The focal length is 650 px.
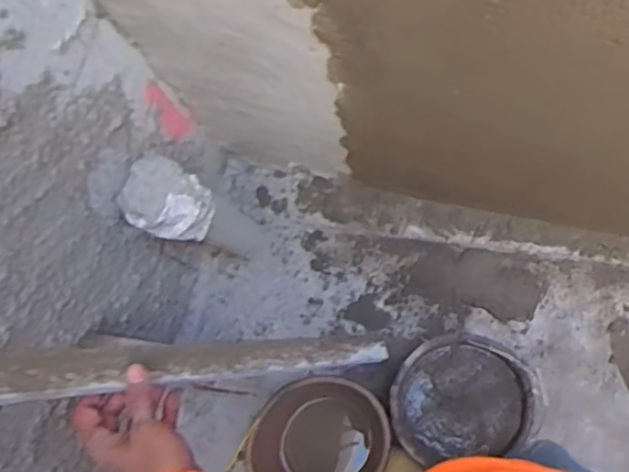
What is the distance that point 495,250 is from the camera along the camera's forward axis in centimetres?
147.0

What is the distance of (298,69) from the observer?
107.8 centimetres

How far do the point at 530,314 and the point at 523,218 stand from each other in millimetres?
227

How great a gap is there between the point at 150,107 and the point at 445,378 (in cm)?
73.8

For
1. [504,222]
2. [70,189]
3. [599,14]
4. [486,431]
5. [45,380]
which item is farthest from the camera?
[504,222]

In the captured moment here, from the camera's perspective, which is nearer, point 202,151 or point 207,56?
point 207,56

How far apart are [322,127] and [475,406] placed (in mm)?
634

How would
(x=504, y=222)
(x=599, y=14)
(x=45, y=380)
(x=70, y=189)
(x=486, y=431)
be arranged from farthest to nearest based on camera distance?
(x=504, y=222) > (x=486, y=431) > (x=70, y=189) > (x=599, y=14) > (x=45, y=380)

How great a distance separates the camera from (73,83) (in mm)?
985

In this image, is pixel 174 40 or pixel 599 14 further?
pixel 174 40

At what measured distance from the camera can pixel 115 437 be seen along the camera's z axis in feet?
2.01

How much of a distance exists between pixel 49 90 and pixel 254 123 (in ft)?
1.50

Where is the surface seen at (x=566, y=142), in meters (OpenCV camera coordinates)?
(0.461, -0.172, 1.138)

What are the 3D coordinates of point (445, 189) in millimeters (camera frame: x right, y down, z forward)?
(294, -103, 1426)

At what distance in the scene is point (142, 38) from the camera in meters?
1.08

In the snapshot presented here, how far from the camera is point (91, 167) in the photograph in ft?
3.48

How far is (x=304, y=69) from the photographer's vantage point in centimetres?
107.4

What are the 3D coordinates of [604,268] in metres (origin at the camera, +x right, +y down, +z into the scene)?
(0.672, 0.076, 1.417)

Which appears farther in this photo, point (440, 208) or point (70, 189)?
point (440, 208)

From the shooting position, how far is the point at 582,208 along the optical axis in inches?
52.63

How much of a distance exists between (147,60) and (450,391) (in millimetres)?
817

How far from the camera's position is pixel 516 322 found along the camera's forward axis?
57.07 inches

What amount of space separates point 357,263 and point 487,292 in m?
0.32
